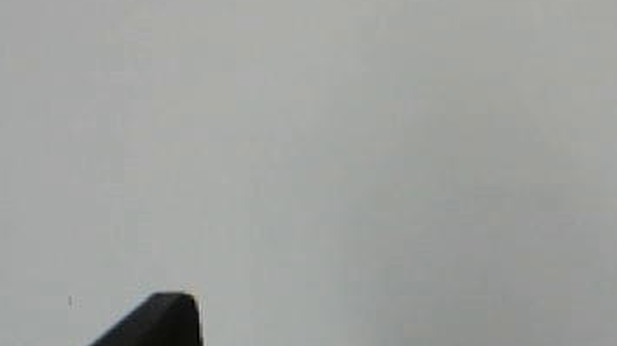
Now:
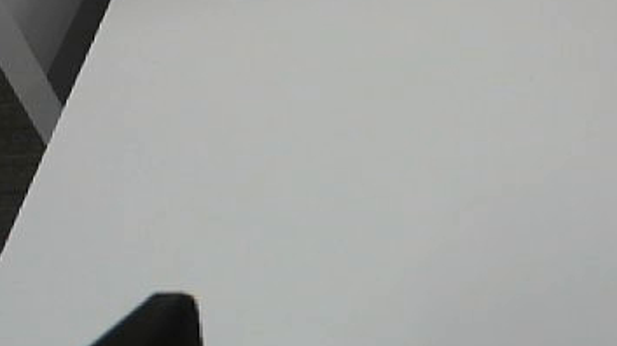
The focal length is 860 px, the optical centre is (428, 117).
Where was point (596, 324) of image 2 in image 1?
[464, 152]
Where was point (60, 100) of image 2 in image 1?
out of view
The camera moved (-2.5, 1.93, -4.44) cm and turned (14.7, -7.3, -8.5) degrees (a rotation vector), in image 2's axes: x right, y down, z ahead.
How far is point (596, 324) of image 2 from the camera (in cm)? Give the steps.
Match in image 1: (464, 152)
Lens distortion: small
With the camera's turn undone = (464, 152) rotated by (-14.7, 7.3, 8.5) degrees = (556, 396)
Disparity in y = 396 - 324 = 72 px
Pixels from centre = 396 - 117 = 279 px
Depth = (focal length · move down - pixels from centre · move ahead) / disparity = (860 · 1.93 - 279 · (-4.44)) / 72 = (1659.8 - (-1238.76)) / 72 = 2898.56 / 72 = 40.3 cm
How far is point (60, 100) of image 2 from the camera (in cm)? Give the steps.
Match in image 1: out of view, so can't triangulate
Estimated depth ≈ 63.0 cm
